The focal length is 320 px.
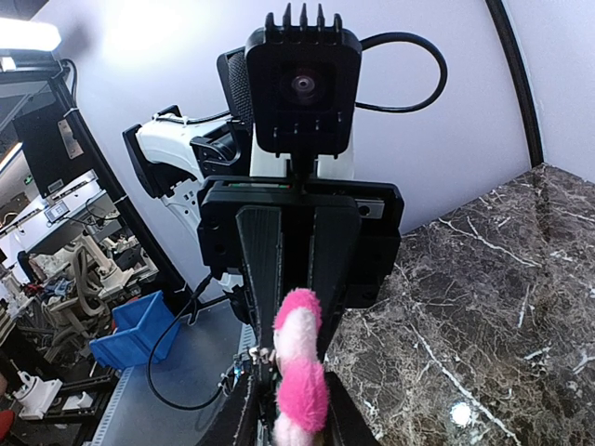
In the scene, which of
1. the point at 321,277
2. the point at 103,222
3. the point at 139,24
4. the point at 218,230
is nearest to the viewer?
the point at 321,277

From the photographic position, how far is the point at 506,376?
30.4 cm

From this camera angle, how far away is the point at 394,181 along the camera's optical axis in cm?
70.1

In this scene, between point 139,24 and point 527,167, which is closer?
point 139,24

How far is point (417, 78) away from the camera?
614mm

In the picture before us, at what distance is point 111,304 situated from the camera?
4.103 ft

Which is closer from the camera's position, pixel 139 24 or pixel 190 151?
pixel 190 151

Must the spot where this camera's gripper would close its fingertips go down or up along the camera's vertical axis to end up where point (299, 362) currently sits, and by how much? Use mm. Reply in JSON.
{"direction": "up", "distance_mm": 20}

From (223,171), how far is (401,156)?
1.720 ft

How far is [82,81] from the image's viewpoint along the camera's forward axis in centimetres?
58.9

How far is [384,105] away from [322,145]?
1.979 ft

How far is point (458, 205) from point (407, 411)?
1.813 feet

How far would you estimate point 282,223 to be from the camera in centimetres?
13.0

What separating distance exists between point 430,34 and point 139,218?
812 millimetres

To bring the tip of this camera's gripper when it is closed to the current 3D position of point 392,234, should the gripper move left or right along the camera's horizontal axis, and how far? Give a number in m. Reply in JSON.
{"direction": "right", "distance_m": 0.051}

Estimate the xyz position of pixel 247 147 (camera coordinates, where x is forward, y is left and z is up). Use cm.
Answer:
(26.2, 3.5, 6.4)

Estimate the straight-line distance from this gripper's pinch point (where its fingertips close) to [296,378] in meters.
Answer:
0.03

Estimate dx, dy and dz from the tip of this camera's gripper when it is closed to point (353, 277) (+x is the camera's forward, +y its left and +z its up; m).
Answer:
(0.067, -0.033, 0.024)

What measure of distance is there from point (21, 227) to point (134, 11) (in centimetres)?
383.8

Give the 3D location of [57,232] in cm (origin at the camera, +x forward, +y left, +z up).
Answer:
(79.4, 70.7, -2.8)

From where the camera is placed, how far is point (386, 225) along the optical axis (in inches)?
6.11

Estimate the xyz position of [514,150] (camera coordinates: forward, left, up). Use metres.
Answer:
(0.677, -0.592, 0.191)

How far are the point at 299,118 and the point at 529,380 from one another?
40.9 cm

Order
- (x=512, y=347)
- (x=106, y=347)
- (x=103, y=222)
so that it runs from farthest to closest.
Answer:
1. (x=103, y=222)
2. (x=106, y=347)
3. (x=512, y=347)

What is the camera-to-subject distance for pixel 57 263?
110.66 inches

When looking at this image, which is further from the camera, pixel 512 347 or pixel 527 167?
pixel 527 167

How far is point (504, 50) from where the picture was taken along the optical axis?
584 millimetres
